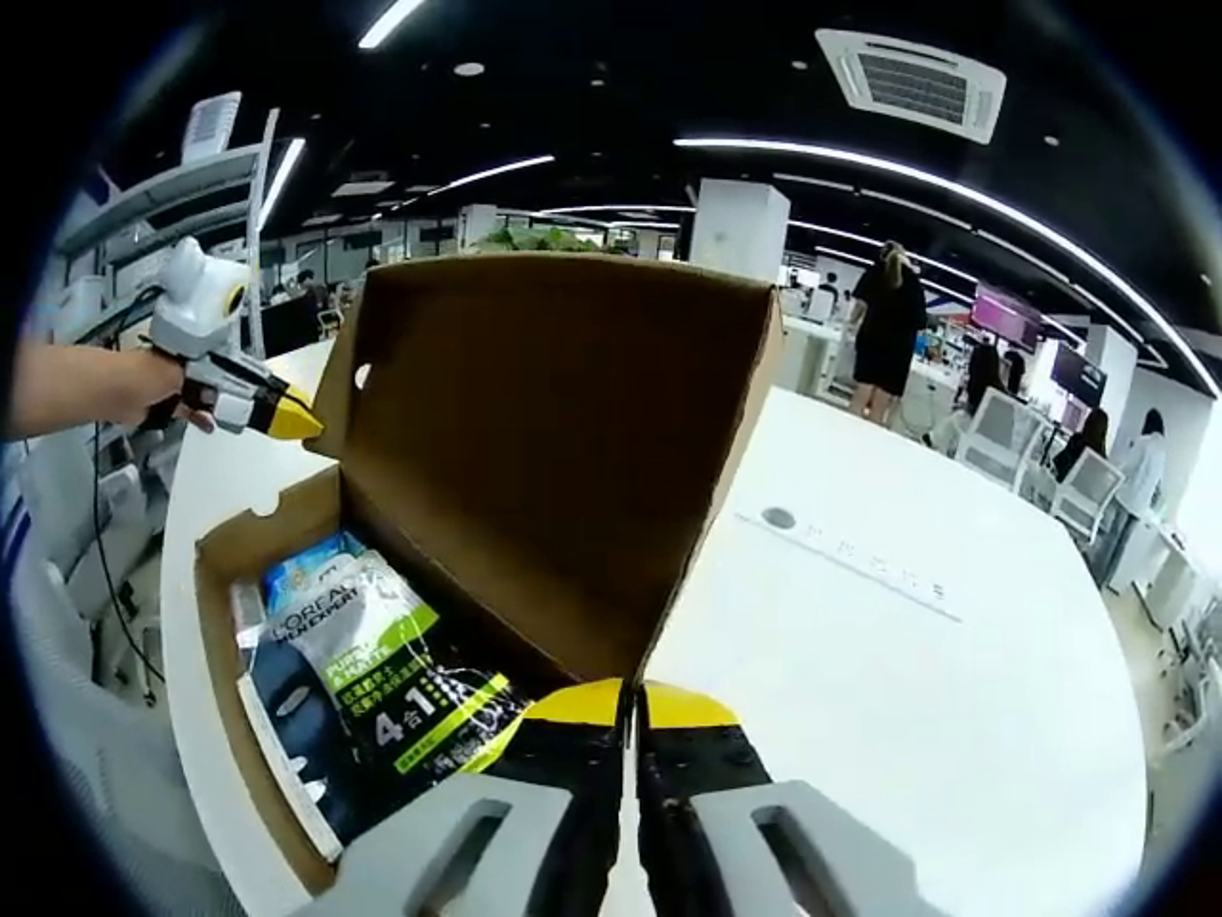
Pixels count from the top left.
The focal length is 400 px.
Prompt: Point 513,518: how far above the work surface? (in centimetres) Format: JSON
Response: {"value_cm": 13.4}

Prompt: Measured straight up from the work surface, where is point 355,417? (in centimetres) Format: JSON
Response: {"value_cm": 13.0}

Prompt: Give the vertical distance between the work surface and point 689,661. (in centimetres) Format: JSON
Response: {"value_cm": 0.0}

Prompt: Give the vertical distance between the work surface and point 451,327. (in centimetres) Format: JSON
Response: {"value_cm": 20.6}

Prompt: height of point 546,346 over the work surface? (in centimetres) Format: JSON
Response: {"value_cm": 20.6}

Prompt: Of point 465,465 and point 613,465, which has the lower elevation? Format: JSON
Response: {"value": "point 465,465"}

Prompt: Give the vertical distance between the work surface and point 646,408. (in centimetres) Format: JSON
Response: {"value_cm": 19.4}

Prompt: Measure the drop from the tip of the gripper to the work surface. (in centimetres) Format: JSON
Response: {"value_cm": 12.8}

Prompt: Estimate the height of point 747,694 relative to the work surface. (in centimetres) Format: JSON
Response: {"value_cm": 0.0}

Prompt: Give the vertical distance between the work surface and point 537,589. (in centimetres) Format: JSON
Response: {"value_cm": 11.1}

